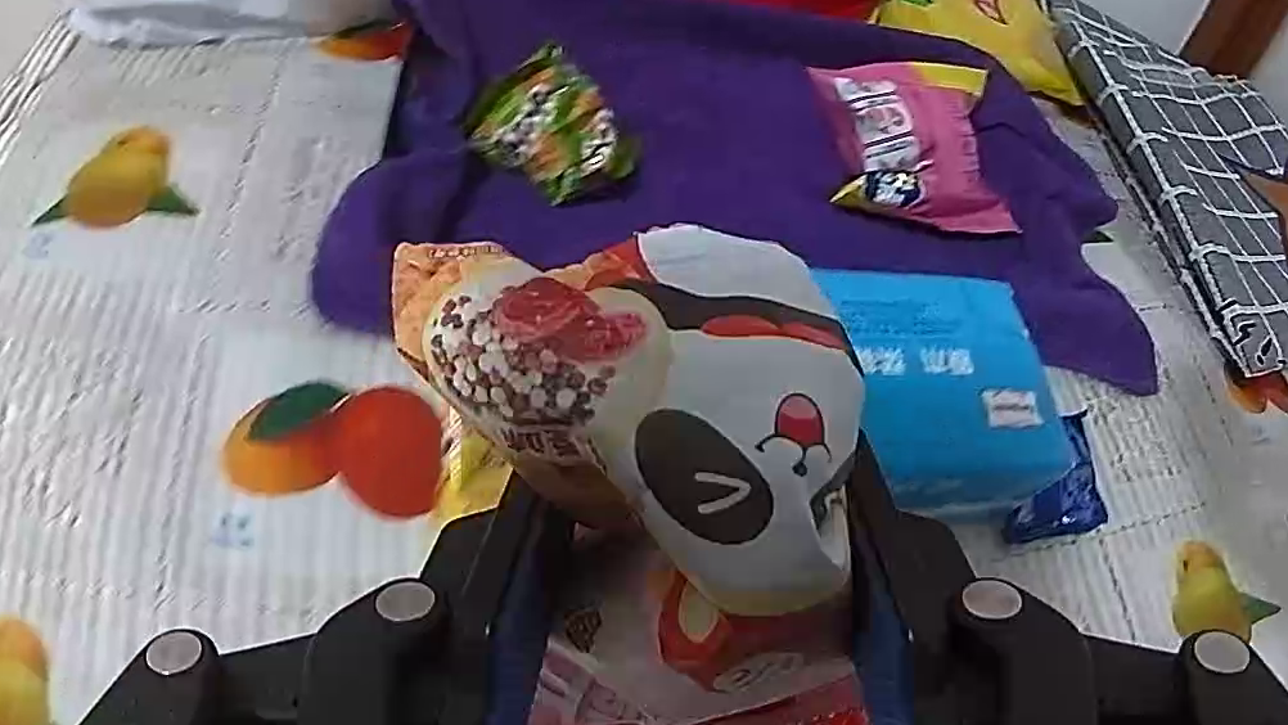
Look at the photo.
**Looking from the camera, should the label 'the small pink packet at (897, 115) is on the left of the green snack packet at (548, 126)' be rejected?**
yes

**To put the green snack packet at (548, 126) on the opposite side of the small pink packet at (897, 115) in the camera's view, should it be moved right or left?**
right

